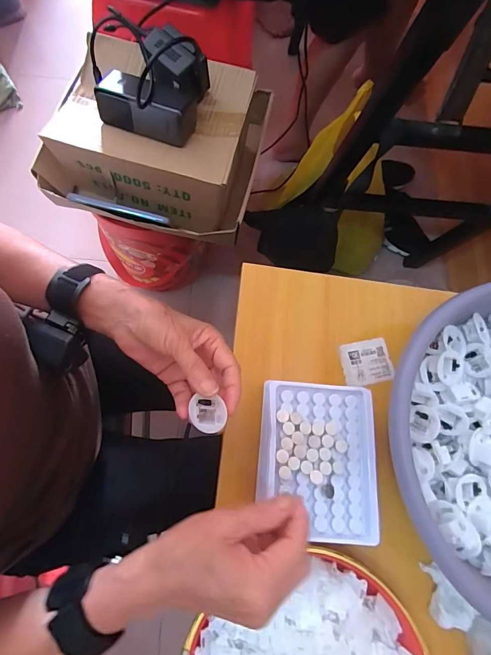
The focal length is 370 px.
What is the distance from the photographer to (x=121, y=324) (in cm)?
31.1

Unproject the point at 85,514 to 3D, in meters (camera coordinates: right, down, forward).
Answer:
(-0.196, 0.219, 0.445)

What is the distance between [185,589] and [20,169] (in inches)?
45.65

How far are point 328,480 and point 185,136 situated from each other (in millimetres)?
431

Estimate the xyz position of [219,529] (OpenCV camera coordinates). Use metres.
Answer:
(-0.021, 0.139, 0.273)

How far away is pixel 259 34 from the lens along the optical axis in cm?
113.4

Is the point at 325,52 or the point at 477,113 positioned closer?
the point at 477,113

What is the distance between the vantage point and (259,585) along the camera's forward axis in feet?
0.822

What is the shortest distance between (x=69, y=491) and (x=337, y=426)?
0.989ft

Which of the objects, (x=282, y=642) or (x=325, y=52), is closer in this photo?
(x=282, y=642)

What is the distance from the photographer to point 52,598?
0.892 ft

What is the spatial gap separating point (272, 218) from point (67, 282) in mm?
566

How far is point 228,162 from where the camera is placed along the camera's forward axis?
467mm

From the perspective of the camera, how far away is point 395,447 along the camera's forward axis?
0.372 meters

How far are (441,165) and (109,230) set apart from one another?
0.948 m

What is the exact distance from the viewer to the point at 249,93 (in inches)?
19.55

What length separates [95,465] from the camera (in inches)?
18.35

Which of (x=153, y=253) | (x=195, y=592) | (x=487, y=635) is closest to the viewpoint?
(x=195, y=592)

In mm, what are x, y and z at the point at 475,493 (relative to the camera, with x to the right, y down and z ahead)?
(200, 144, 373)

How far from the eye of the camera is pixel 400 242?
3.364 feet

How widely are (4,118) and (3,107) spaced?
0.092ft

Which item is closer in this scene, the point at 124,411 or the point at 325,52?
the point at 124,411

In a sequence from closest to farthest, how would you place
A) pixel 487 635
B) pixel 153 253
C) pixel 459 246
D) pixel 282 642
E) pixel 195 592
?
pixel 195 592, pixel 282 642, pixel 487 635, pixel 153 253, pixel 459 246
